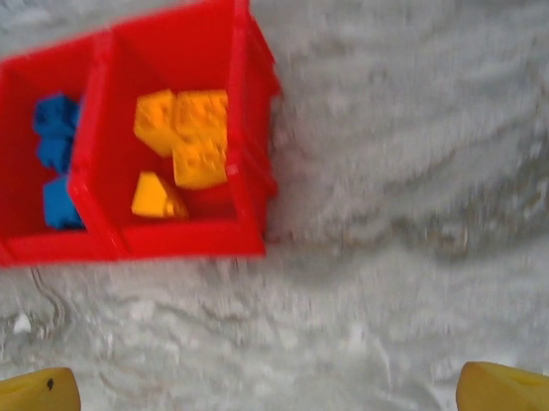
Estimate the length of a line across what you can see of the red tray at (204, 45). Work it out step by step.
Actual size: about 17.8 cm
Edges: (106, 29), (116, 260)
Size in the image = sqrt((116 - 106)^2 + (260 - 29)^2) = 231 px
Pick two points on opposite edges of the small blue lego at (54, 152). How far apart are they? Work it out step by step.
Actual size: about 2.8 cm
Edges: (54, 138), (54, 168)
Size in the image = 168 - 138 = 30 px
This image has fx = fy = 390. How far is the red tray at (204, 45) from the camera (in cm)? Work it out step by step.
Depth = focal length * actual size / size in the image = 390 * 17.8 / 231 = 30.1 cm
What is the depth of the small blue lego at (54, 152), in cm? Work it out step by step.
Depth = focal length * actual size / size in the image = 390 * 2.8 / 30 = 36.4 cm
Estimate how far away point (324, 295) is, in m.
0.264
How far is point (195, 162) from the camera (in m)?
0.301
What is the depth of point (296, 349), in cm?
26.1
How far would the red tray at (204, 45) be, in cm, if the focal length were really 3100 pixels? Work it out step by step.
Depth = focal length * actual size / size in the image = 3100 * 17.8 / 231 = 238.9 cm
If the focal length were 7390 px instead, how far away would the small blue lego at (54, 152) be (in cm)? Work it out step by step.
Depth = focal length * actual size / size in the image = 7390 * 2.8 / 30 = 689.7 cm
